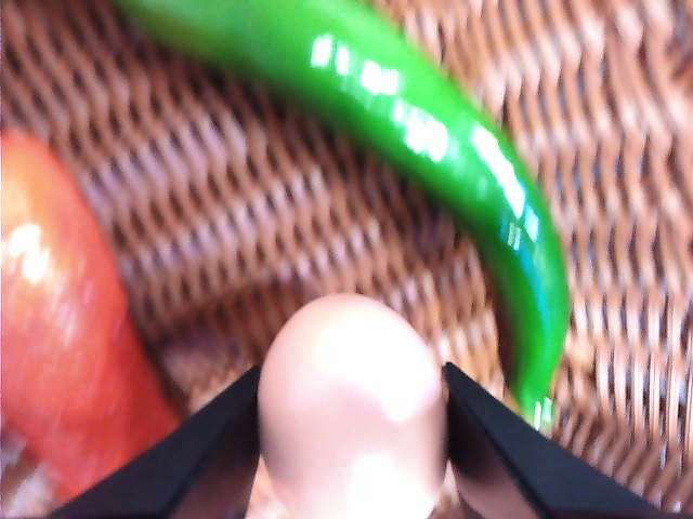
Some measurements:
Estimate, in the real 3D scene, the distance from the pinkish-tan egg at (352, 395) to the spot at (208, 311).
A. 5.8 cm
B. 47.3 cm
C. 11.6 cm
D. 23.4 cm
A.
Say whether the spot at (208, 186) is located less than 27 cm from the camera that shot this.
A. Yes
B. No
A.
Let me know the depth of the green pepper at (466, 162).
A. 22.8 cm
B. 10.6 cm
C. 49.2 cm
B.
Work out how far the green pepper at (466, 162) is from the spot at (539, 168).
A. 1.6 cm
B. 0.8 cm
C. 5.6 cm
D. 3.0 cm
D.
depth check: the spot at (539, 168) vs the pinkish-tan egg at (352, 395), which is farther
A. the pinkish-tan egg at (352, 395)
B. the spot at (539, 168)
B.
